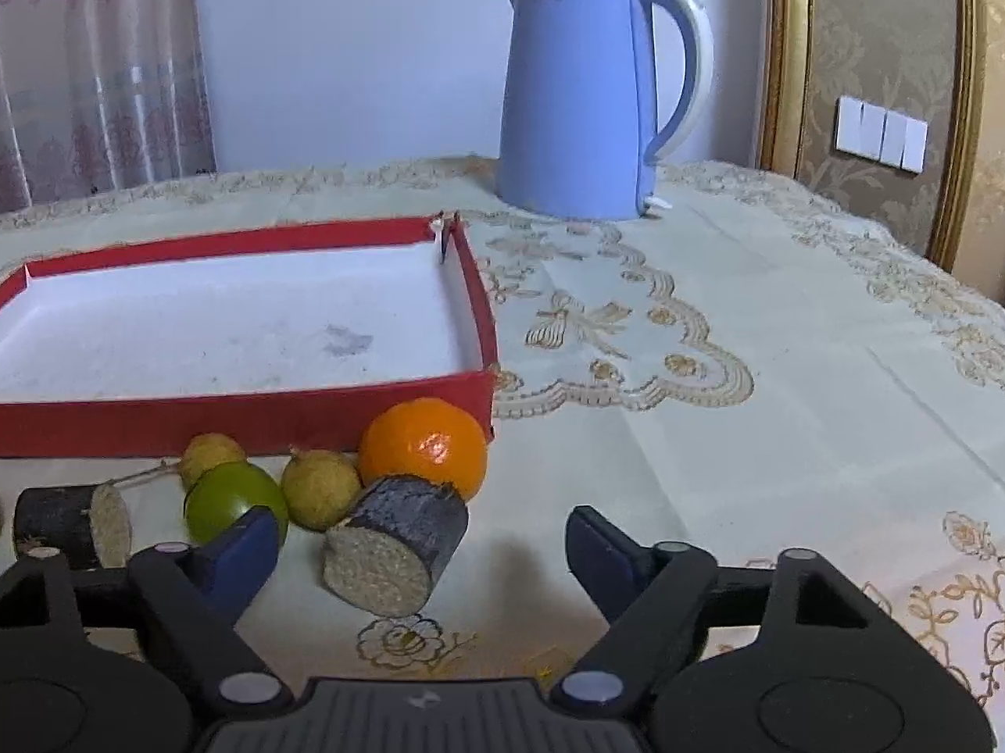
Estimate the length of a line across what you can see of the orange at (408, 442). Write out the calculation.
True size ≈ 4.1 cm
Opposite edges: (363, 435), (486, 454)
Size in the image = √((486 - 363)² + (454 - 435)²) = 124 px
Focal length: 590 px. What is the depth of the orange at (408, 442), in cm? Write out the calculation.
Distance from the camera = focal length × true size / size in the image = 590 × 4.1 / 124 = 19.5 cm
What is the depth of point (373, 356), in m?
0.29
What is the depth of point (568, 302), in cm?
34.2
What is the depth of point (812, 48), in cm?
65.6
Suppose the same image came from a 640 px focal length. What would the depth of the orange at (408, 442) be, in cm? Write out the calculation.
Distance from the camera = focal length × true size / size in the image = 640 × 4.1 / 124 = 21.2 cm
